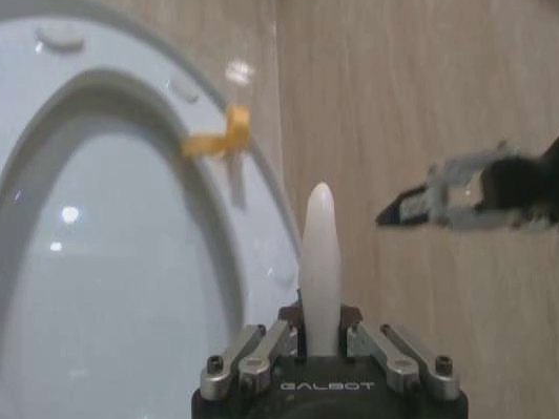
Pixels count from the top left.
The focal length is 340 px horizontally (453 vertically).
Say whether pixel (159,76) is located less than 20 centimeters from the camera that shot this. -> No
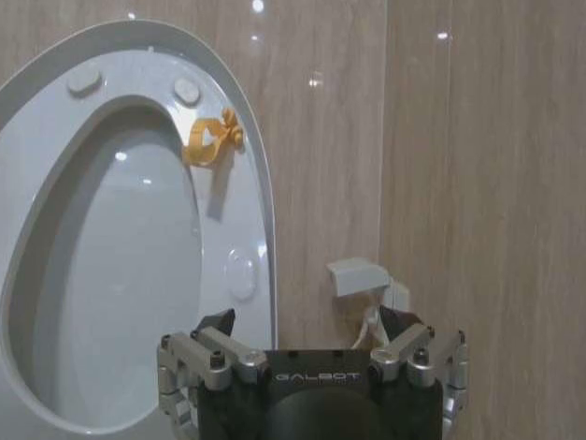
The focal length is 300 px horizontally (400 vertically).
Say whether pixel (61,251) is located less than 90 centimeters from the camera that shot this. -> Yes
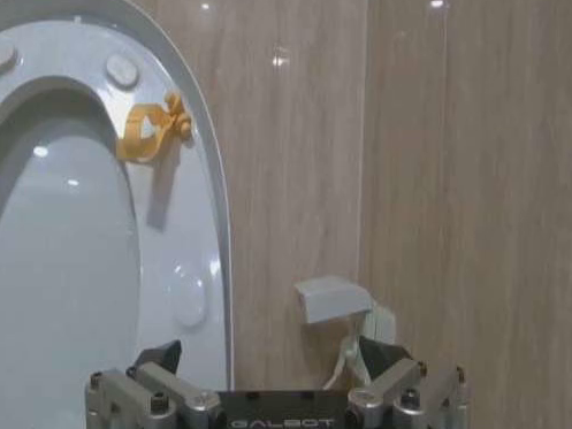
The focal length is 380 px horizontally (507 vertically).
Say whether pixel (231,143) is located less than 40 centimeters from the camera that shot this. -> No
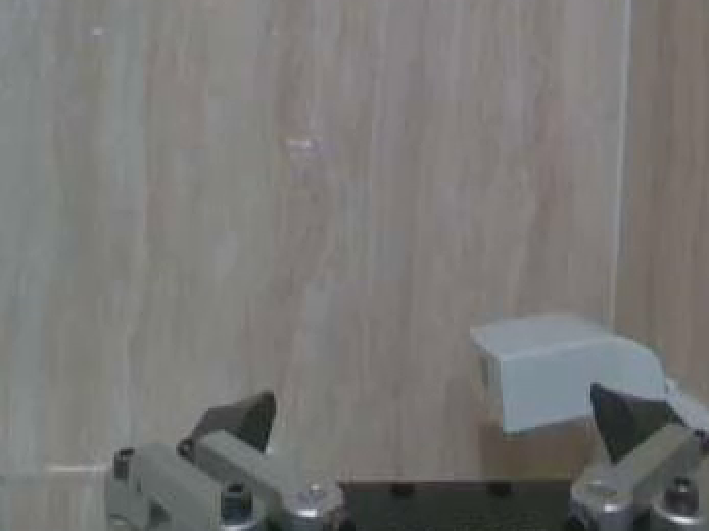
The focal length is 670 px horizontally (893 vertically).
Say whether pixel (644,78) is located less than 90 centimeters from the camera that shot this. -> Yes
